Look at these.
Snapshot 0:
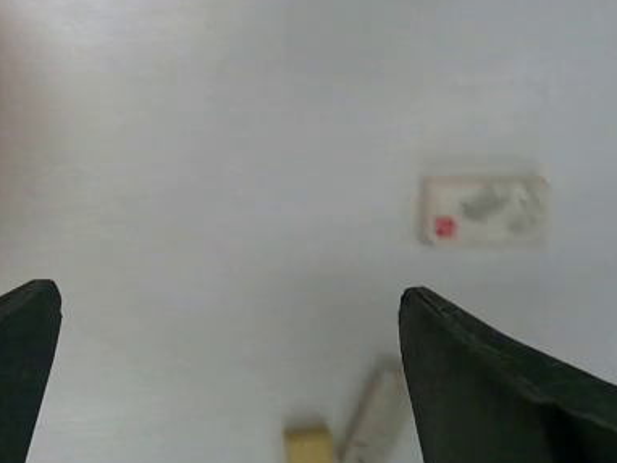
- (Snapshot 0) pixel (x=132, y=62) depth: 27.2 centimetres.
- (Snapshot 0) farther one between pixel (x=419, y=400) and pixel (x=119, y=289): Pixel (x=119, y=289).
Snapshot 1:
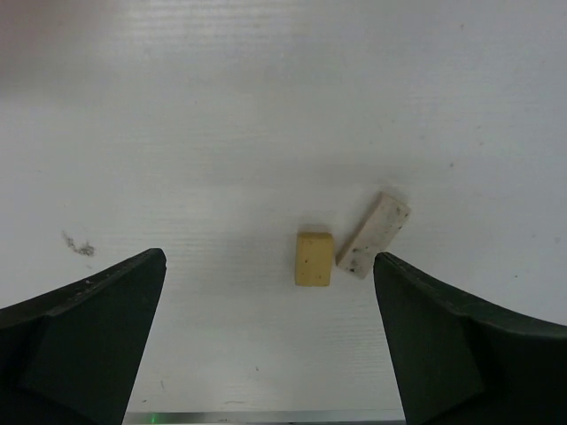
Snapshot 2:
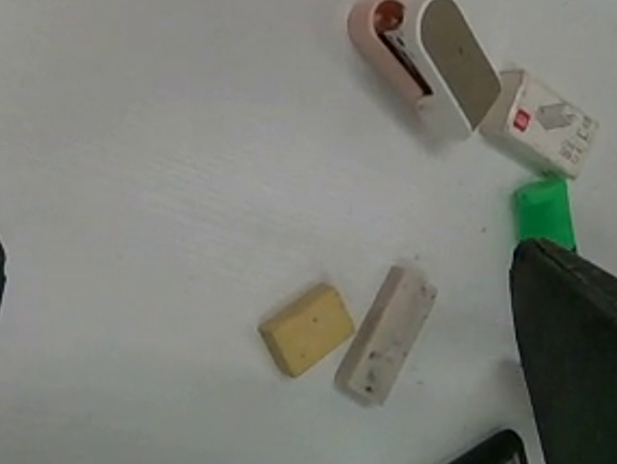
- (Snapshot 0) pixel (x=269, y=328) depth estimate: 30.0 centimetres.
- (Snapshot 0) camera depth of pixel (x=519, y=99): 29.4 centimetres.
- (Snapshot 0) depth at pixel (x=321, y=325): 30.3 centimetres.
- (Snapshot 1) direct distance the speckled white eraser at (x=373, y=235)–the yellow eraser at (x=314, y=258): 3.9 centimetres.
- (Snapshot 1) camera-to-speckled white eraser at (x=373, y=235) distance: 20.9 centimetres.
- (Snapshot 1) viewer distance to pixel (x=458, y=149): 20.2 centimetres.
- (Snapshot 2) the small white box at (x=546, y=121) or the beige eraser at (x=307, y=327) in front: The beige eraser.
